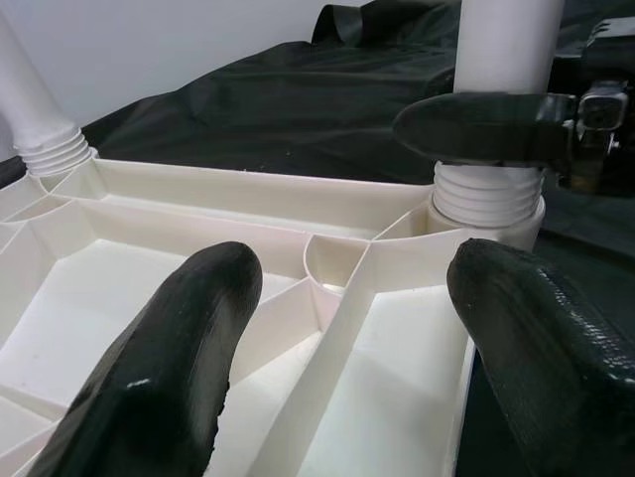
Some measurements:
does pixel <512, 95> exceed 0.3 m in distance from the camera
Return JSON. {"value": false}
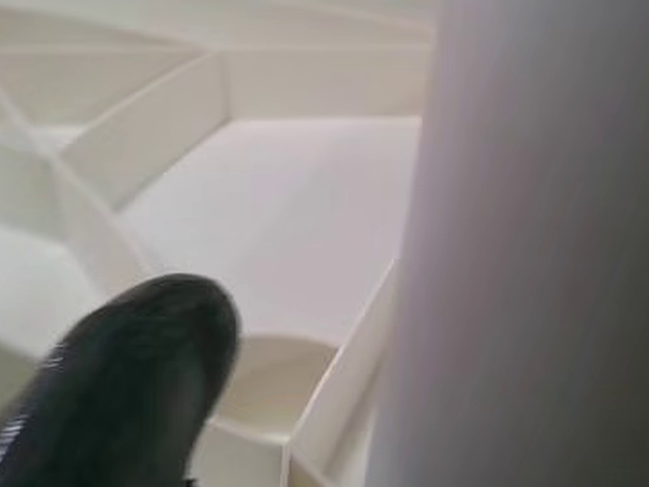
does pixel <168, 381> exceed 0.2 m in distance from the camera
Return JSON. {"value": false}
